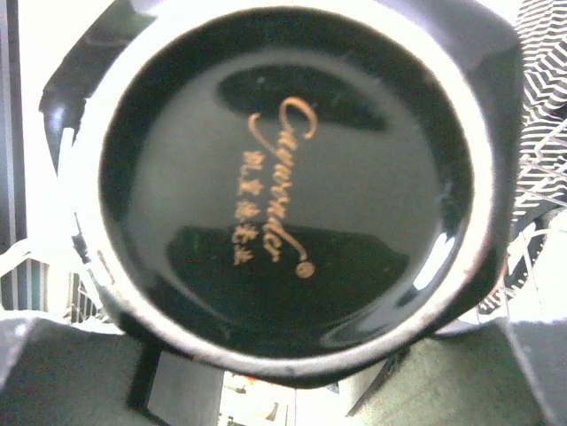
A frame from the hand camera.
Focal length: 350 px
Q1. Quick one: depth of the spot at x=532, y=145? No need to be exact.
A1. ~16 inches

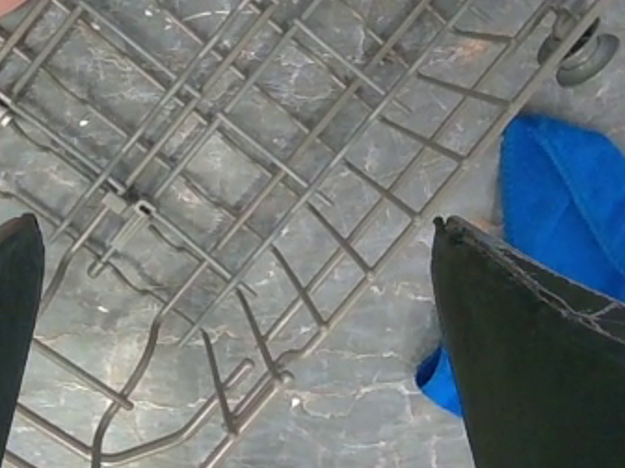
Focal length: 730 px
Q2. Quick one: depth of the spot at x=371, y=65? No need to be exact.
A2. ~14 inches

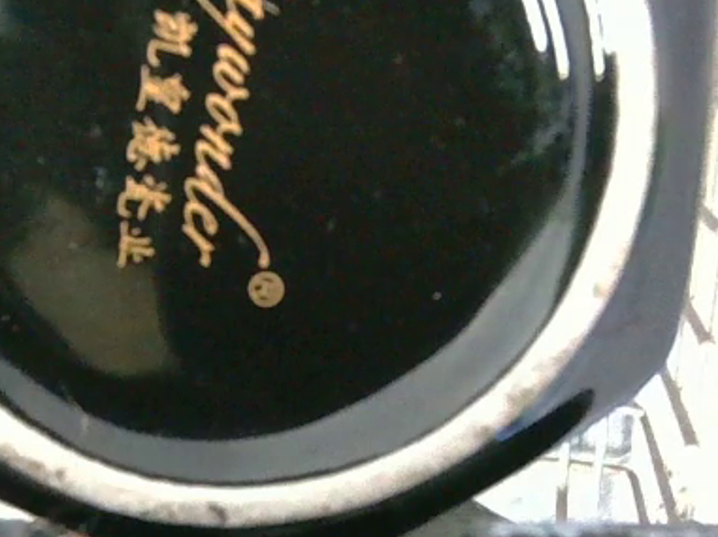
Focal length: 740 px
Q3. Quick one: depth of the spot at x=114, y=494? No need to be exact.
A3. ~3 inches

